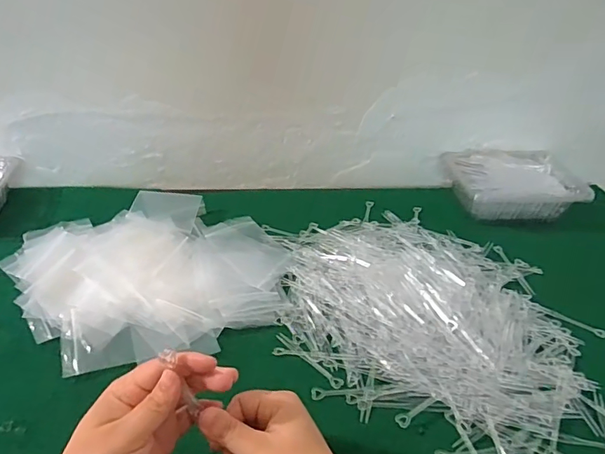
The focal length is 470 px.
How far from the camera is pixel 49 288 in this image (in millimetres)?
499

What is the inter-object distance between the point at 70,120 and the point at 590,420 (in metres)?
0.680

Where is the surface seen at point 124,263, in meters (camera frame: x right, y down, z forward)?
(-0.207, 0.042, 0.538)

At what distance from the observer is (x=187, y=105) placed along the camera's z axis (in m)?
0.656

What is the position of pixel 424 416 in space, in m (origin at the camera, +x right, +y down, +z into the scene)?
(0.113, 0.176, 0.447)

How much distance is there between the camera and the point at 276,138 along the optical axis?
2.293 ft

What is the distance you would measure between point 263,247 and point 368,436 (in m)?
0.264

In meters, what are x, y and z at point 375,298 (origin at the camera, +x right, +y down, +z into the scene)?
(0.080, 0.079, 0.527)

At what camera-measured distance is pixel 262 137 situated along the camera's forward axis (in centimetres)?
69.4

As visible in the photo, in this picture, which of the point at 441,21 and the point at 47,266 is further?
the point at 441,21

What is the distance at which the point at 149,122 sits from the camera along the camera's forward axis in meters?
0.656

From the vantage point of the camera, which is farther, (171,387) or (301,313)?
(301,313)

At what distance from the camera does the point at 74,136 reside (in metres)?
0.642

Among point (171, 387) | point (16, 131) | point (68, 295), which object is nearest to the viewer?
point (171, 387)

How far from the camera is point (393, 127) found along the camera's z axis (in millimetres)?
706

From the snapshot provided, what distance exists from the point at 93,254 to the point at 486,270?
0.470 m

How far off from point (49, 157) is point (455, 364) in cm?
59.0

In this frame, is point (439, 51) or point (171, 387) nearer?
point (171, 387)

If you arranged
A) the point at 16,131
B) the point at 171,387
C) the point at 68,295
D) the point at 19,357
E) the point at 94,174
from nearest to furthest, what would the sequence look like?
the point at 171,387
the point at 19,357
the point at 68,295
the point at 16,131
the point at 94,174

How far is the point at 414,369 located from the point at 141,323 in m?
0.283

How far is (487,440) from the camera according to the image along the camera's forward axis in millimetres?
423

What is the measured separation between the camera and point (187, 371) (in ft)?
1.039

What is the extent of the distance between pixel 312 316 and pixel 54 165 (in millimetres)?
440
